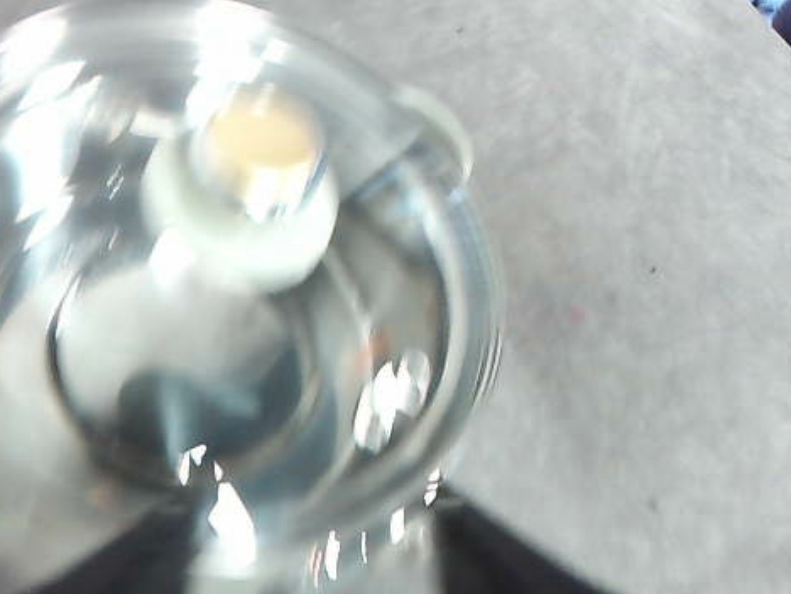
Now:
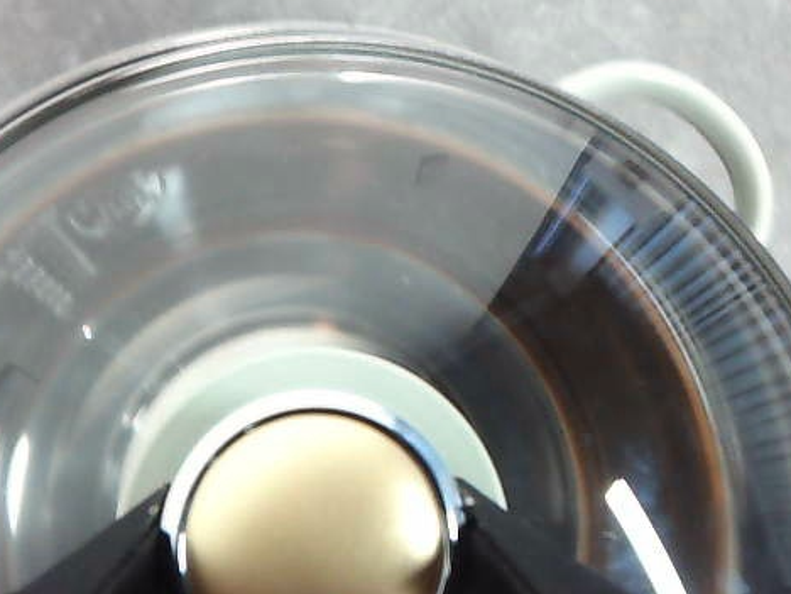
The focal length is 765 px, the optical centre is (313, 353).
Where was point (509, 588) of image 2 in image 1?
on the gripper
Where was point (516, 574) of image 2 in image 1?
on the gripper
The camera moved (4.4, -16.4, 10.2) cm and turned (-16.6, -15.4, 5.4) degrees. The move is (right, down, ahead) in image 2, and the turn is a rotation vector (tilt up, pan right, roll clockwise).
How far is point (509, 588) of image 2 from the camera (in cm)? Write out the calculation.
Match in image 1: it moves with the camera, so can't triangulate
Depth by eye ≈ 9.8 cm
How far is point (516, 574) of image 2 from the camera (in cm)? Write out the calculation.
Match in image 1: it moves with the camera, so can't triangulate
Depth by eye ≈ 9.6 cm
